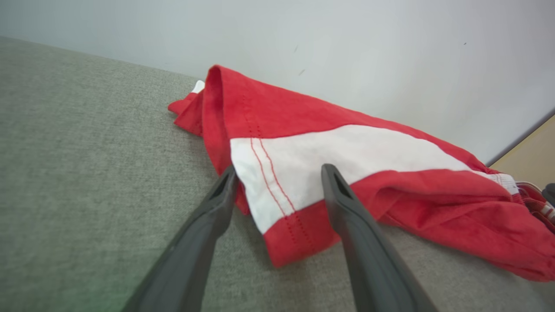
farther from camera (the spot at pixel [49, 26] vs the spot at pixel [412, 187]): the spot at pixel [49, 26]
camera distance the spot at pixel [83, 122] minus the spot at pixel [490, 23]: -31.1 centimetres
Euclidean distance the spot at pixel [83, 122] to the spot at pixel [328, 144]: 14.5 centimetres
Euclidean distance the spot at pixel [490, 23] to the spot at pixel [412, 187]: 60.4 centimetres
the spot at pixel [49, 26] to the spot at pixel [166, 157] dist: 32.2 centimetres
